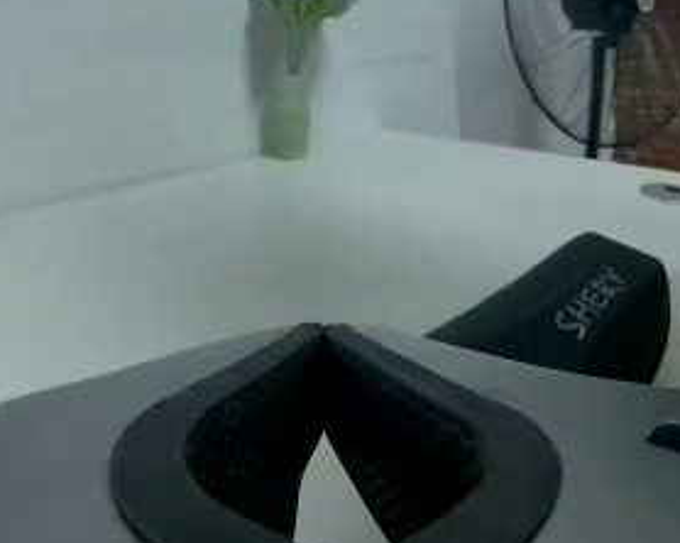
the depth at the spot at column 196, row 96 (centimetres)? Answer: It's about 45.0 centimetres away.
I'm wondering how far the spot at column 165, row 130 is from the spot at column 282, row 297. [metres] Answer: About 0.344 metres apart.
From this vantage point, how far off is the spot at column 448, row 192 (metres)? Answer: Somewhere near 0.388 metres.
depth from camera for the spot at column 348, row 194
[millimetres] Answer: Looks like 397 millimetres.
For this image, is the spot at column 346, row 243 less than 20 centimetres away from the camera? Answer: No
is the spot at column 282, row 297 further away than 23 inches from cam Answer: No
